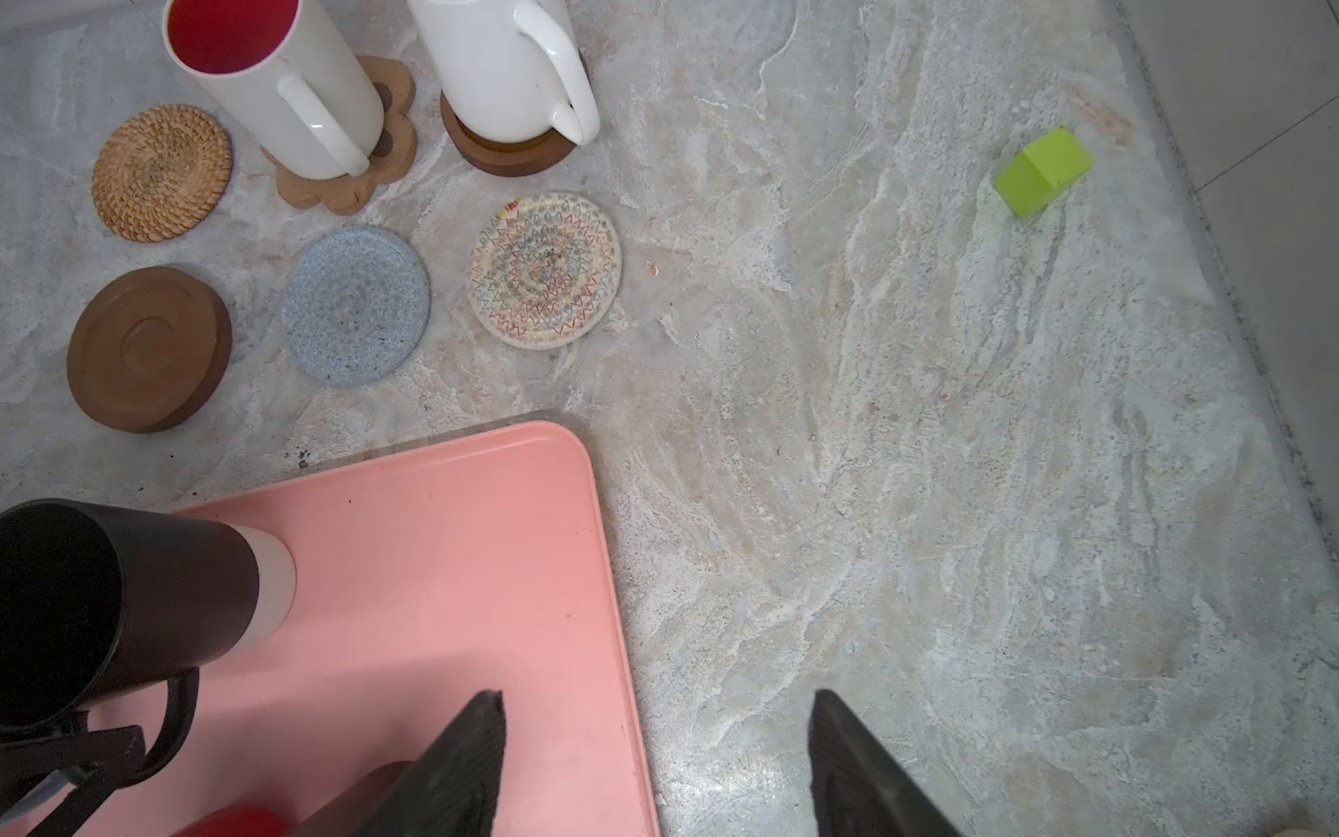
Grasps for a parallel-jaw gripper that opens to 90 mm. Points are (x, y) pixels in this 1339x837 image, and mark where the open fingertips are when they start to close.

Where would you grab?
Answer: [[964, 197], [1099, 181]]

